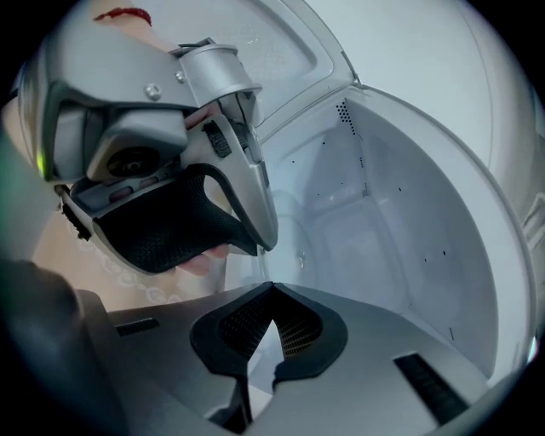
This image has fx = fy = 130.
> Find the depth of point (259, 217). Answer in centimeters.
10.4cm
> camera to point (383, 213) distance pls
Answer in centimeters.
23.2cm
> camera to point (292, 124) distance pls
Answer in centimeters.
15.1cm
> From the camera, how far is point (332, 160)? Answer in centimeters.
22.0cm
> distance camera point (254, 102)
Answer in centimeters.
8.2cm
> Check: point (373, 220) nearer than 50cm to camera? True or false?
true
